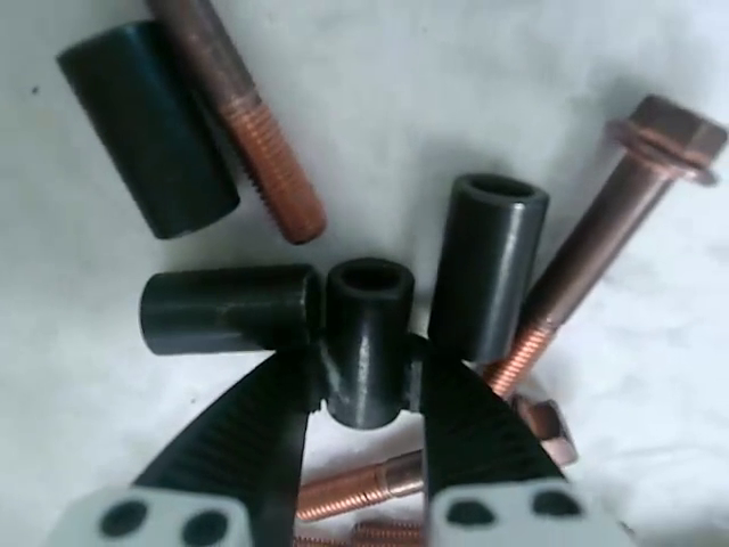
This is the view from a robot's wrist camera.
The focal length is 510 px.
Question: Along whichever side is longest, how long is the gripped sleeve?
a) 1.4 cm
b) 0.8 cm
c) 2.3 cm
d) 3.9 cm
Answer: d

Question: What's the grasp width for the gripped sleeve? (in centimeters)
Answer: 1.9 cm.

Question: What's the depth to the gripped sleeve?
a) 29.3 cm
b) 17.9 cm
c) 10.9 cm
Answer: c

